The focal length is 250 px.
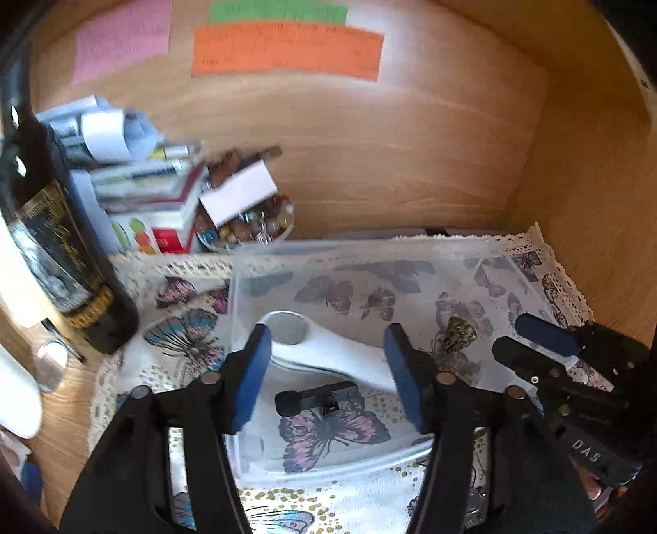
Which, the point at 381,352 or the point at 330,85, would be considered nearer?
the point at 381,352

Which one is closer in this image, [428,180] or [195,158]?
[195,158]

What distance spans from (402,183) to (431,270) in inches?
5.16

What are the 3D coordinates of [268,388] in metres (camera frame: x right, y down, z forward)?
(-0.046, 0.093, 0.171)

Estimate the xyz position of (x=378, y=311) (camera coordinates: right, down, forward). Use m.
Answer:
(0.049, 0.045, 0.241)

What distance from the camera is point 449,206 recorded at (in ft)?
1.230

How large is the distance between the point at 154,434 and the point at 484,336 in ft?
0.927

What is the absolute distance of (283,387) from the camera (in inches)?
6.83

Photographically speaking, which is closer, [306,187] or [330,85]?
[330,85]

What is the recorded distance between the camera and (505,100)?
247 mm

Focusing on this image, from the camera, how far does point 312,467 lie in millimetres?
130

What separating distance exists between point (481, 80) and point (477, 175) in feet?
0.526

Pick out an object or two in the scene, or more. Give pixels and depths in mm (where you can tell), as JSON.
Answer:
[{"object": "clear plastic box", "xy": [242, 296]}, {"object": "dark wine bottle", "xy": [62, 255]}, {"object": "round metal disc", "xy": [289, 328], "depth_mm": 175}]

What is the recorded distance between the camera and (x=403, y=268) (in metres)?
0.290

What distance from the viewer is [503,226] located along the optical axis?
0.409 metres

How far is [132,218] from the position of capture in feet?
0.543

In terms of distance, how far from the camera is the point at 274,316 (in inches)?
7.12

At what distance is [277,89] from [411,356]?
10.84 inches
